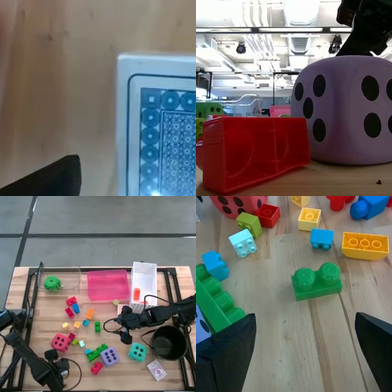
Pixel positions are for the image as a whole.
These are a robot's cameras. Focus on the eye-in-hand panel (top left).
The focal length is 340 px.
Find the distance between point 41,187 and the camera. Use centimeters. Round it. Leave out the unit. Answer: 9
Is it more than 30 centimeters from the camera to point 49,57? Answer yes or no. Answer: No
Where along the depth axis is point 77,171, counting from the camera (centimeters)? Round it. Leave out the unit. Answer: 11
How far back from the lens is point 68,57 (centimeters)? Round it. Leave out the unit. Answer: 12
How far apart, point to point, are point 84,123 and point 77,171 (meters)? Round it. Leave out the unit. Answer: 0.02
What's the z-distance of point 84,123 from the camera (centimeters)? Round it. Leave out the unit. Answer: 13
